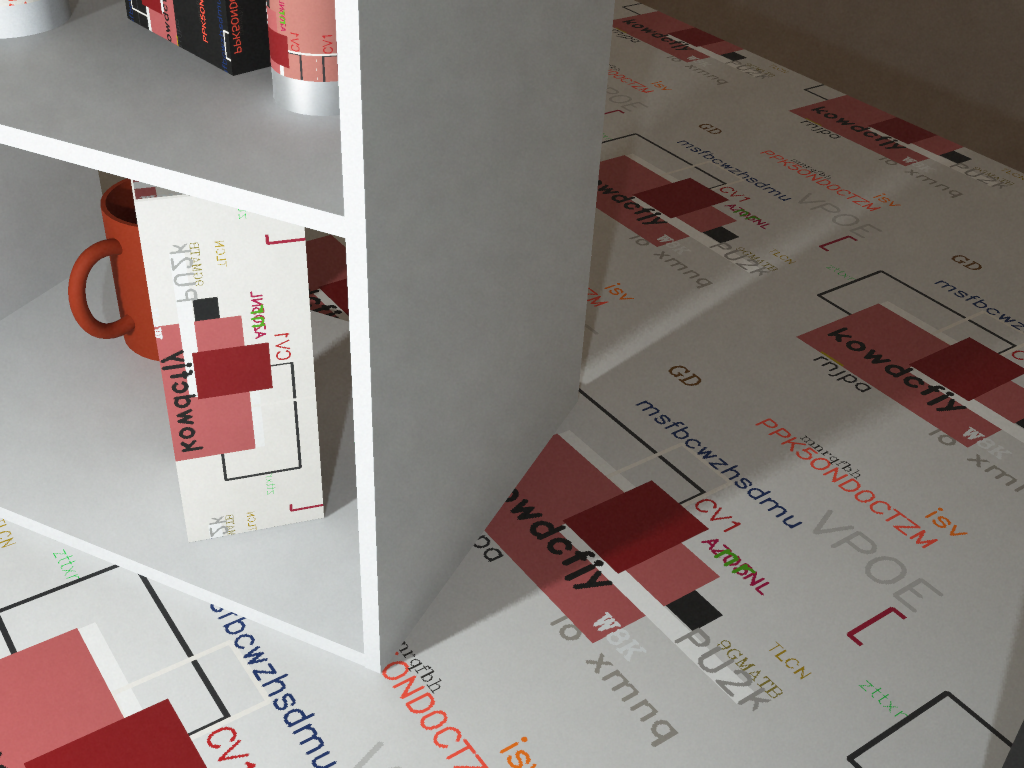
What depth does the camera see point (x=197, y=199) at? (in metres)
0.512m.
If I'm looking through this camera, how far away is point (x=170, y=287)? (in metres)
0.532m.
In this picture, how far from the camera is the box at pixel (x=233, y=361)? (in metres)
0.564m.
